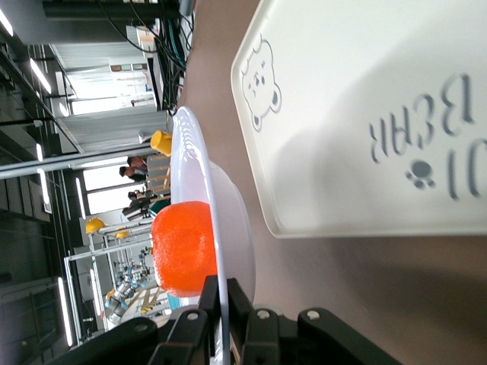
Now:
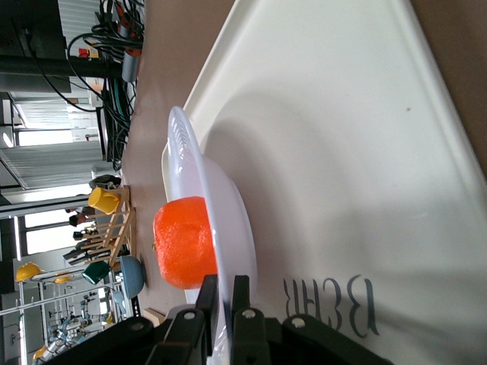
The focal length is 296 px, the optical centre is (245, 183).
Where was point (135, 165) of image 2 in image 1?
[193, 103]
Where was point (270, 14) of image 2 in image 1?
out of view
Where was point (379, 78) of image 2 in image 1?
out of view
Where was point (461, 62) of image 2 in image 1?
out of view
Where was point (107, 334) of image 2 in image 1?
on the gripper
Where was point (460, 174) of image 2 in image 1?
out of view
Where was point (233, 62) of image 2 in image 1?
out of view
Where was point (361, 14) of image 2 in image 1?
out of view
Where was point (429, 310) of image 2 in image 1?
out of view
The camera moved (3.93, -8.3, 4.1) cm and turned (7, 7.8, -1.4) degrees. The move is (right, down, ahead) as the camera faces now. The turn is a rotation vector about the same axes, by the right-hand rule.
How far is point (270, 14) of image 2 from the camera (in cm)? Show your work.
Match in image 1: out of view, so can't triangulate
Depth ≈ 17.8 cm
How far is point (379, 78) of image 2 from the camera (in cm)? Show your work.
Match in image 1: out of view, so can't triangulate
Depth ≈ 11.9 cm
